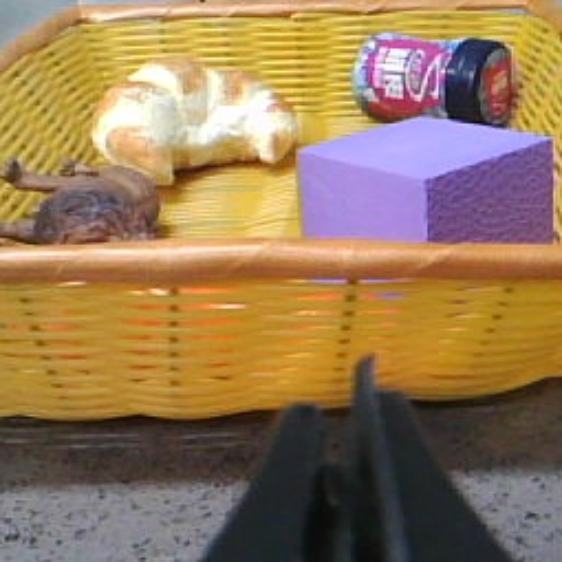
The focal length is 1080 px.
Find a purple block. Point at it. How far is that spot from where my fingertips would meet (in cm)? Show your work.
Where the fingertips would meet: pixel (353, 483), depth ≈ 11.7 cm
Purple block: pixel (426, 181), depth ≈ 30.7 cm
Ahead = object depth − fingertip depth = 30.7 − 11.7 = 19.0 cm
Right of the fingertips ≈ 2.5 cm
Down from the fingertips ≈ -3.3 cm
Distance = √(ahead² + right² + down²) = √(19.0² + 2.5² + (-3.3)²) = 19.4 cm
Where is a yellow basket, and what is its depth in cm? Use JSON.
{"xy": [225, 311], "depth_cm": 27.9}
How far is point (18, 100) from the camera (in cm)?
53.1
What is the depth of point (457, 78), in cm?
55.3
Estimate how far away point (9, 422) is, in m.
0.340
